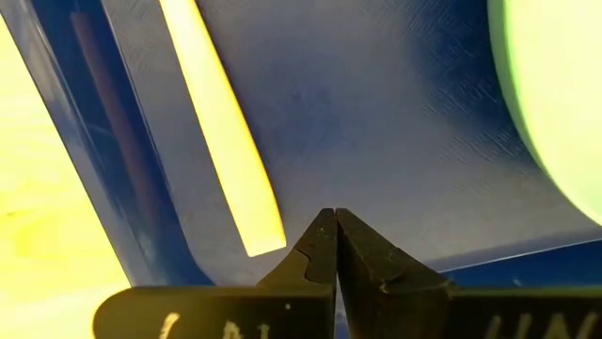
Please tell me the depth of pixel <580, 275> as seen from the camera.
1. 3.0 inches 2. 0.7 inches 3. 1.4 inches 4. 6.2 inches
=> 4
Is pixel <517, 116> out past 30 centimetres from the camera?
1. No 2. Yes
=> 1
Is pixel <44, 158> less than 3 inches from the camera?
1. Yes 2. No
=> 2
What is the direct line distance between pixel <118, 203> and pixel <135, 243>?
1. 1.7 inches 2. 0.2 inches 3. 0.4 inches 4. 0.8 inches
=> 4
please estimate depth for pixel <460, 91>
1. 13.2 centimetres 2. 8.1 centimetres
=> 1
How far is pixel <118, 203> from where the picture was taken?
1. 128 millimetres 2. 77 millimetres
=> 1
